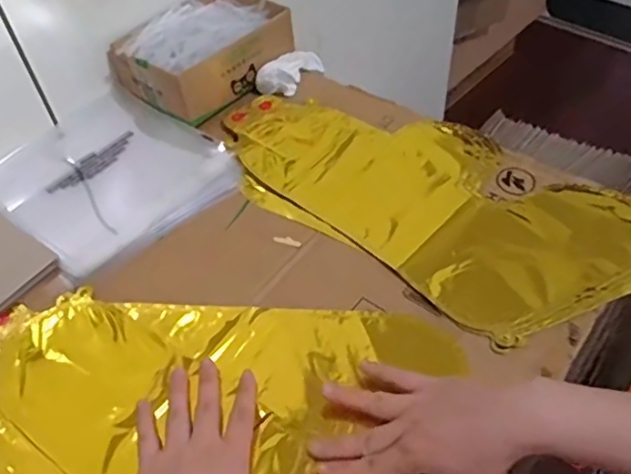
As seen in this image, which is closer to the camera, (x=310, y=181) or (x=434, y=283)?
(x=434, y=283)

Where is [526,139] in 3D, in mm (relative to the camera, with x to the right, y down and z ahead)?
(354, -162, 1013)

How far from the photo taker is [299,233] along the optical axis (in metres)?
0.580

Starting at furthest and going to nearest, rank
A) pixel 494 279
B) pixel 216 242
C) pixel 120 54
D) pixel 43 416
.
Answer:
pixel 120 54 → pixel 216 242 → pixel 494 279 → pixel 43 416

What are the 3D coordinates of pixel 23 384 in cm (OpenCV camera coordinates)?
(-23.9, 12.0, 49.1)

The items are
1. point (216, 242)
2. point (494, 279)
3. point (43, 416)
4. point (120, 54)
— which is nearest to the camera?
point (43, 416)

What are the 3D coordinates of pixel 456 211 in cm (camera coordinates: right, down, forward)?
(13.6, -2.4, 58.3)

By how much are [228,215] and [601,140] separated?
208.6cm

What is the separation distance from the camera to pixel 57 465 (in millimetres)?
448

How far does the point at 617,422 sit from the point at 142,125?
0.639 meters

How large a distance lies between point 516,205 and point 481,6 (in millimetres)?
1234

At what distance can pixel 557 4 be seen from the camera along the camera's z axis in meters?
2.262

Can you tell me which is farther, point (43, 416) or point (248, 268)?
point (248, 268)

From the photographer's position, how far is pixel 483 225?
0.566 meters

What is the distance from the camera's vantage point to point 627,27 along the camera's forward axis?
233.0 cm

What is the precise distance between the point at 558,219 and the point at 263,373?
30.7 cm

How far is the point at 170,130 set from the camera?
803 mm

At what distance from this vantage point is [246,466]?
1.436 ft

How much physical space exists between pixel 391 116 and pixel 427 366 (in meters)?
0.312

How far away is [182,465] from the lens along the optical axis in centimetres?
42.2

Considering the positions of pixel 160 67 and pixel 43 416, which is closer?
pixel 43 416

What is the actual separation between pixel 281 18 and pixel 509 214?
354 mm

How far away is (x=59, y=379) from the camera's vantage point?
1.615 ft
